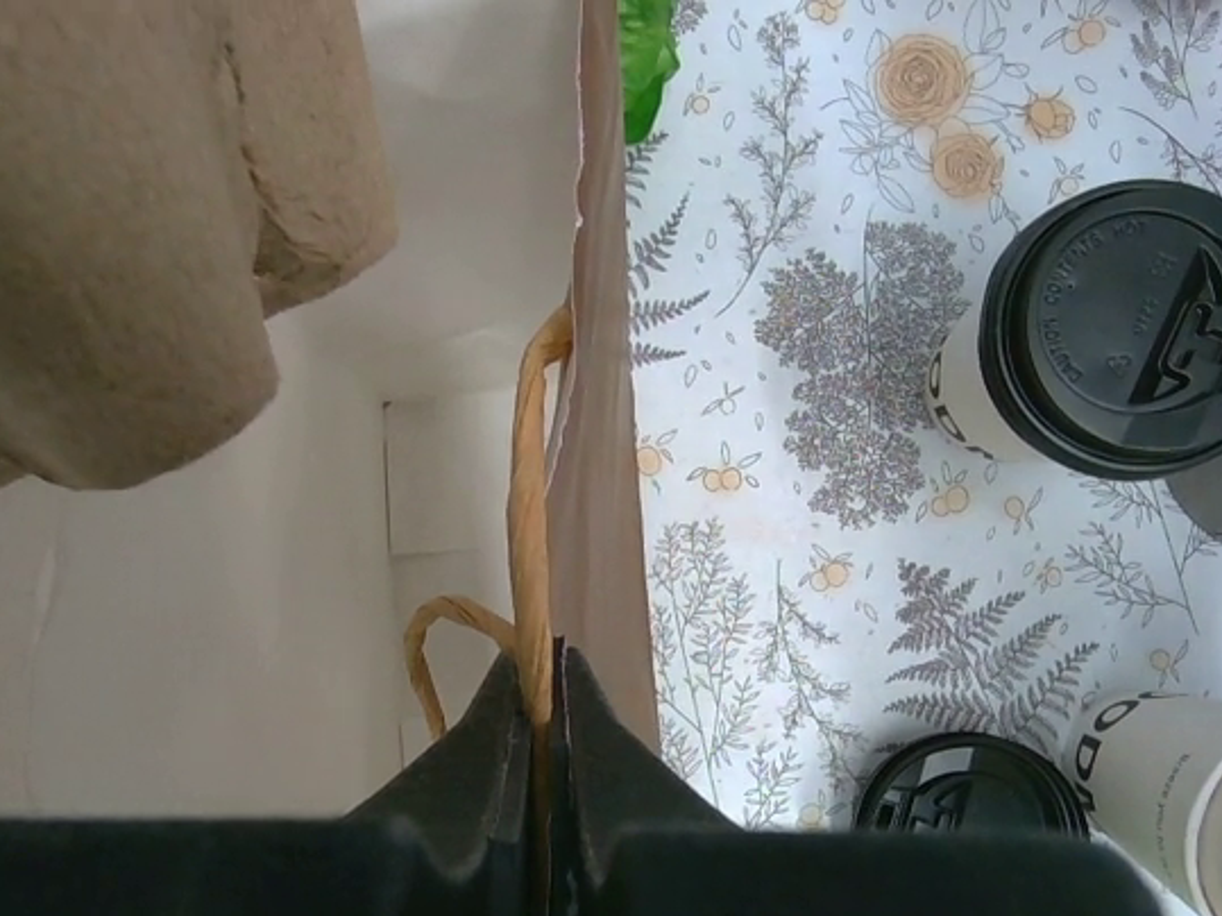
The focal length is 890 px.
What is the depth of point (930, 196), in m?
0.377
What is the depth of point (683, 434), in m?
0.389
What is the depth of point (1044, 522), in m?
0.376
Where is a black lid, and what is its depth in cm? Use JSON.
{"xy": [1130, 311], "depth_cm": 26.0}
